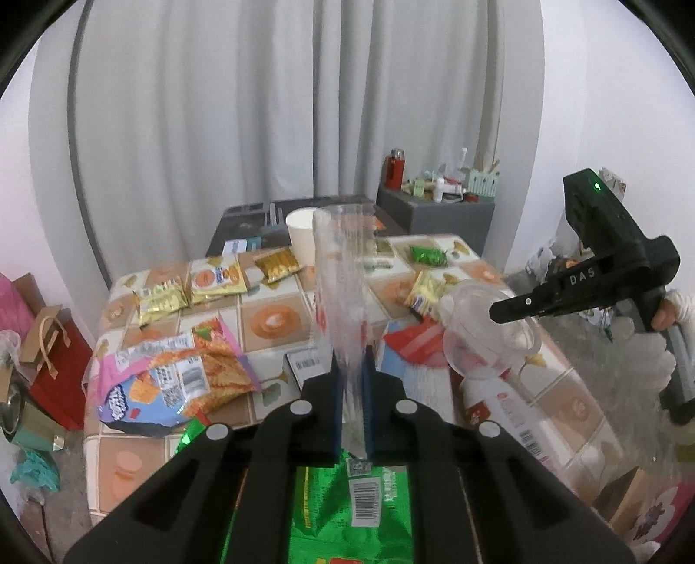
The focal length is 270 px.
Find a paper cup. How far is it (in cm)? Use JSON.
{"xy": [301, 236], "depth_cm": 41.4}
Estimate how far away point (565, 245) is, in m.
1.326
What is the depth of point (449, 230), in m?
1.139
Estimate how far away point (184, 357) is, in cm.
25.3
